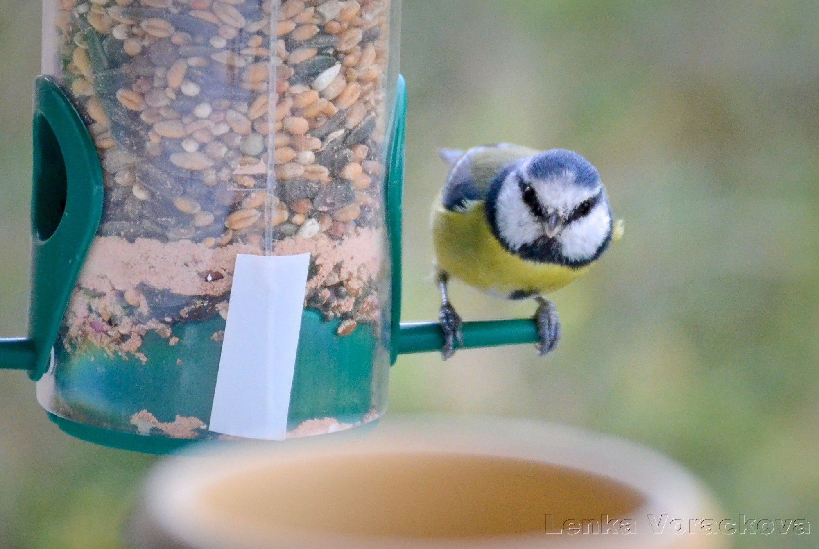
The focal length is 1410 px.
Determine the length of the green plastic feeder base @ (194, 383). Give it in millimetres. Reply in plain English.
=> Roughly 68 millimetres.
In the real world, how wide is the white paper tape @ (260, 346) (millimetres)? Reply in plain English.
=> I'd say 14 millimetres.
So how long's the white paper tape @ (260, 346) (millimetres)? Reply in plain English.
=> It comes to about 35 millimetres.
